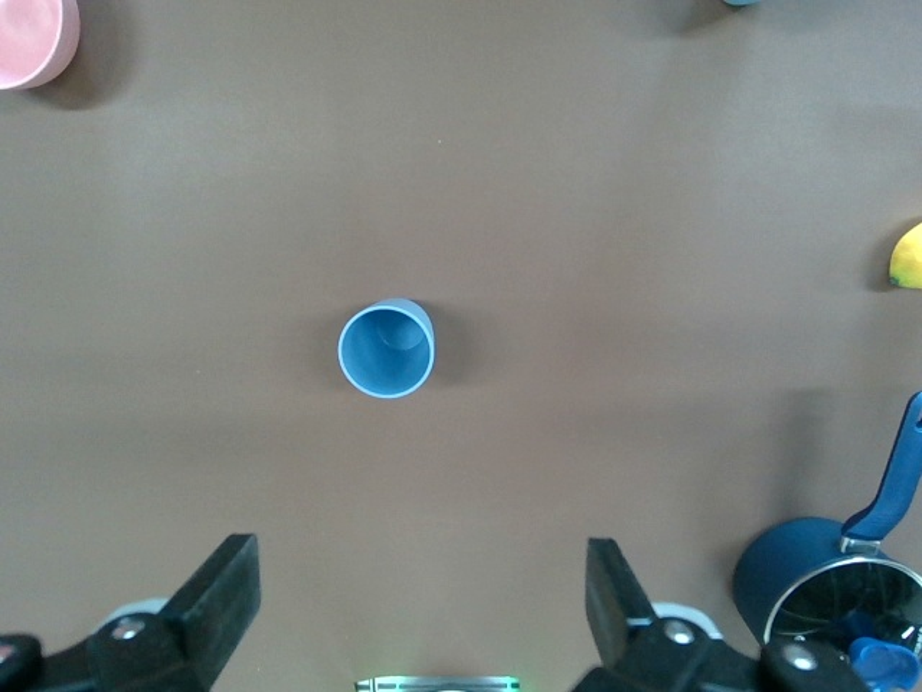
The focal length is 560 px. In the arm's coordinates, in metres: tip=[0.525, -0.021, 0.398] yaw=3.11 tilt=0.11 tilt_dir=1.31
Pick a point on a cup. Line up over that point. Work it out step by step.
Cup: pixel (389, 339)
Where the gripper would land: (459, 321)
Error right in the image ≈ -0.069 m
Error up in the image ≈ -0.016 m
Image right, in the arm's axes = (cos(yaw), sin(yaw)) = (cos(3.11), sin(3.11)) = (-1.000, 0.032)
Image up, in the arm's axes = (-sin(yaw), cos(yaw)) = (-0.032, -1.000)
Move = error right × image right + error up × image up = -0.069 × (-1.000, 0.032) + (-0.016) × (-0.032, -1.000) = (0.070, 0.014) m
Goal = tip + move = (0.525, -0.021) + (0.070, 0.014) = (0.595, -0.007) m
Distance to move = √(0.070² + 0.014²) = 0.071 m
Lined up already (within 0.02 m)? 0.071 ≥ 0.02, so no
